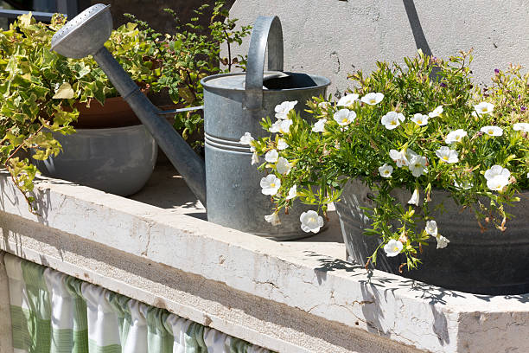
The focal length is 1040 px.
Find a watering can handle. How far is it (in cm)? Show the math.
Position in the image: (258, 58)
Edge pixels: (250, 109), (271, 16)
Size in pixels = sqrt((271 - 250)**2 + (109 - 16)**2) = 95 px
Actual size ~ 16.1 cm
Distance = focal length * actual size / size in pixels = 1040 * 16.1 / 95 = 176.3 cm
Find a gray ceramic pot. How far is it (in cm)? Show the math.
Position in the image: (105, 158)
Edge pixels: (34, 162), (156, 157)
Size in pixels = sqrt((156 - 34)**2 + (162 - 157)**2) = 122 px
Actual size ~ 24.8 cm
Distance = focal length * actual size / size in pixels = 1040 * 24.8 / 122 = 211.4 cm
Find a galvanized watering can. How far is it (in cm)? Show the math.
Position in the image: (220, 120)
Edge pixels: (83, 11), (303, 208)
Size in pixels = sqrt((303 - 83)**2 + (208 - 11)**2) = 295 px
Actual size ~ 52.6 cm
Distance = focal length * actual size / size in pixels = 1040 * 52.6 / 295 = 185.4 cm
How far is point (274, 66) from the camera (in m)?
1.928
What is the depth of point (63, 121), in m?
2.014
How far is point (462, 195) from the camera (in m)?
1.521
